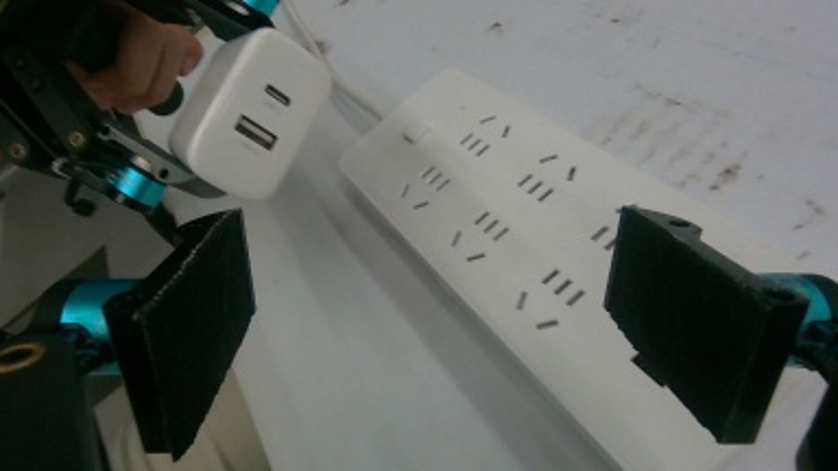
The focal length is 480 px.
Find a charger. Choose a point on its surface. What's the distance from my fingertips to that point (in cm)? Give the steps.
Where the fingertips would meet: at (429, 288), depth: about 11.2 cm
Charger: at (262, 90), depth: about 13.5 cm
Ahead = object depth - fingertip depth = 13.5 - 11.2 = 2.3 cm
Right of the fingertips: about -4.6 cm
Down from the fingertips: about -5.5 cm
Total distance = sqrt(ahead^2 + right^2 + down^2) = sqrt(2.3^2 + (-4.6)^2 + (-5.5)^2) = 7.5 cm
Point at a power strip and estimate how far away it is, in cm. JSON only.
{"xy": [500, 195], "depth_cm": 20.9}
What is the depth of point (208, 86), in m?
0.144
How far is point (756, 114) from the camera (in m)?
0.210
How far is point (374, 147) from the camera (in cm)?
26.0
